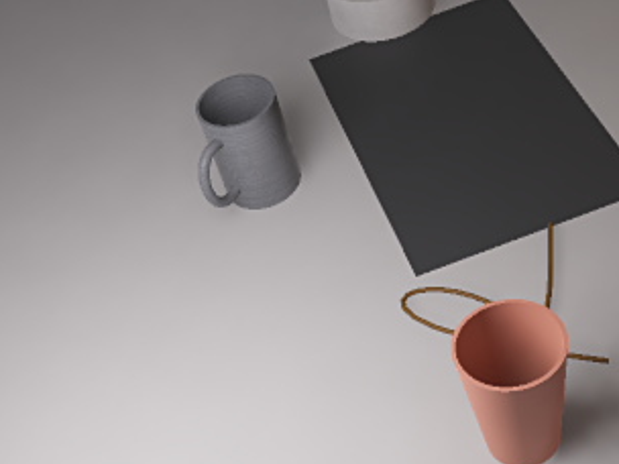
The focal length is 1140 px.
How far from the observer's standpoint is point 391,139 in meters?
1.083

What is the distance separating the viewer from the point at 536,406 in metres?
0.737

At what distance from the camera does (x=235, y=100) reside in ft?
3.459

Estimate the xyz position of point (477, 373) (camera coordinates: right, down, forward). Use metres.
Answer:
(0.119, 0.100, 0.795)

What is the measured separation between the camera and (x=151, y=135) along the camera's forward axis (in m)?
1.170

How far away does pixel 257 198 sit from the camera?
1.047 meters

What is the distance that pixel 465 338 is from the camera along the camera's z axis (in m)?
0.771

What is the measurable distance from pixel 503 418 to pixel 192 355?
1.003ft

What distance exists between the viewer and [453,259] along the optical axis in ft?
3.146

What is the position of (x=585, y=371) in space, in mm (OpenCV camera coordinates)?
(209, 105, 849)

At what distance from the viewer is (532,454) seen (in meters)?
0.787

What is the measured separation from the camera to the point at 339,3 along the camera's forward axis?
118.1 cm

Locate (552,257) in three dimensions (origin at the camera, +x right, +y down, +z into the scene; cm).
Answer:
(20.0, 2.1, 93.1)
